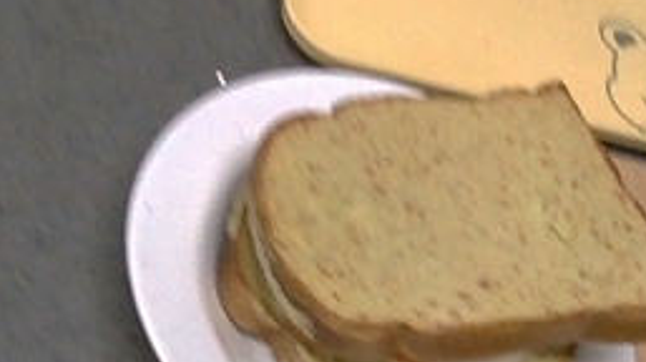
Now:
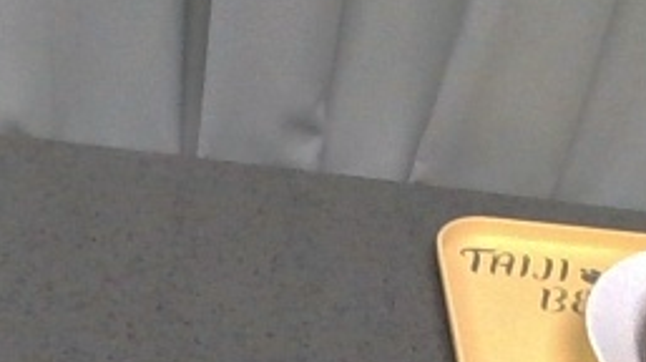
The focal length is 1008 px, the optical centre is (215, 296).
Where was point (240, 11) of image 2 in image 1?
out of view
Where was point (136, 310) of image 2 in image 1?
out of view
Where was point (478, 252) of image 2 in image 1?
out of view
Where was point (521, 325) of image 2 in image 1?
out of view
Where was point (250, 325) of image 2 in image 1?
out of view
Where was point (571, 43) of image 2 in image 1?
out of view
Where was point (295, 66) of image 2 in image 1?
out of view
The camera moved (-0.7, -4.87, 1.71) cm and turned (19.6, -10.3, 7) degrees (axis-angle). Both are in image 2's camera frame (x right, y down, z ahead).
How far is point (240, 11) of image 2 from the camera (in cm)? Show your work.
Same point in image 1: out of view, so can't triangulate
Depth ≈ 61.2 cm
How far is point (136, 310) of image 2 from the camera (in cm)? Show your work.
Same point in image 1: out of view, so can't triangulate
Depth ≈ 54.1 cm
